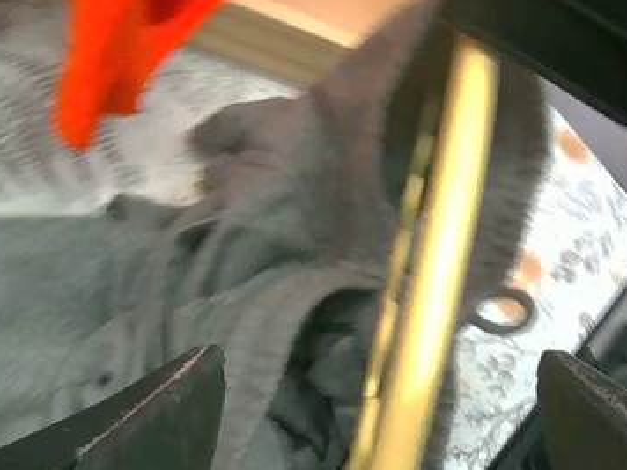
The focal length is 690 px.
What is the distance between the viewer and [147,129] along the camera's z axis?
17.30 inches

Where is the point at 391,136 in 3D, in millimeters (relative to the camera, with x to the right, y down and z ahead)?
(32, -39, 280)

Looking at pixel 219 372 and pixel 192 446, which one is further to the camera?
pixel 219 372

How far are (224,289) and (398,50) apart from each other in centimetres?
12.9

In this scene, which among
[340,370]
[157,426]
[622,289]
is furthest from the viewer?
[622,289]

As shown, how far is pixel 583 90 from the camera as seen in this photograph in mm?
219

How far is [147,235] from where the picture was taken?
1.187ft

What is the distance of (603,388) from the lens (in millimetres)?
111

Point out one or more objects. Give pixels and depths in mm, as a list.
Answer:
- shorts (171, 294): 316 mm
- cream bar (418, 418): 162 mm

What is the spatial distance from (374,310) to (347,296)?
0.044ft

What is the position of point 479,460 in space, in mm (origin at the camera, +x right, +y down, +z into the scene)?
(105, 142, 420)

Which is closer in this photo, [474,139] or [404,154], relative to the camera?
[474,139]

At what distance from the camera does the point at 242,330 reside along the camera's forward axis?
0.908ft

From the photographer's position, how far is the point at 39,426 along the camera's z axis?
0.297m

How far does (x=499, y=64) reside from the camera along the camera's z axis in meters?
0.233

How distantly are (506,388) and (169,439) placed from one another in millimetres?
382

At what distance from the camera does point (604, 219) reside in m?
0.614

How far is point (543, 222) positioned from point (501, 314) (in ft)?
0.383
